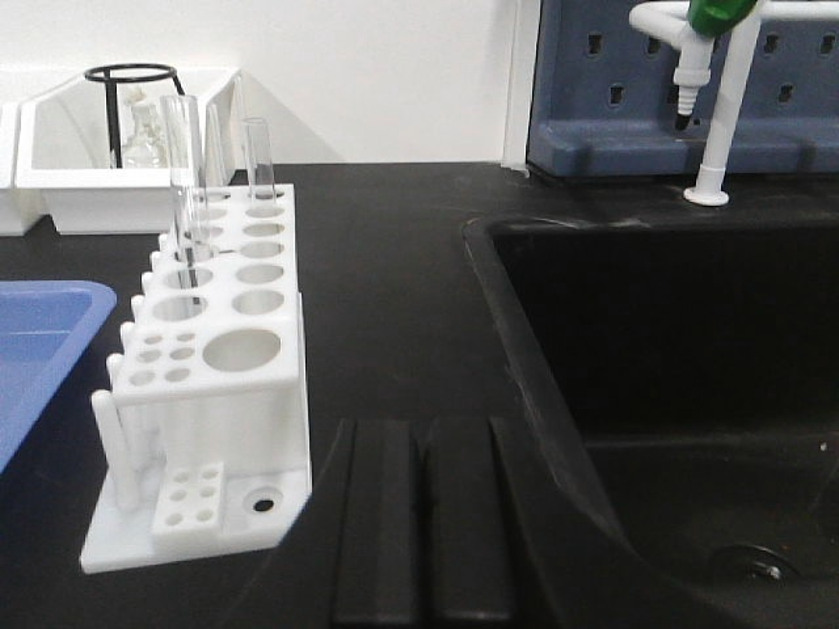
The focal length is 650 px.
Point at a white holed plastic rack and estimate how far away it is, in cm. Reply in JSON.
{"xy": [202, 419], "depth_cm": 29.2}
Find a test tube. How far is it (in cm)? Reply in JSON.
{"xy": [257, 144], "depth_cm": 38.8}
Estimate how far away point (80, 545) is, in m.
0.297
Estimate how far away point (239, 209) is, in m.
0.405
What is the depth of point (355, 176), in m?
0.765
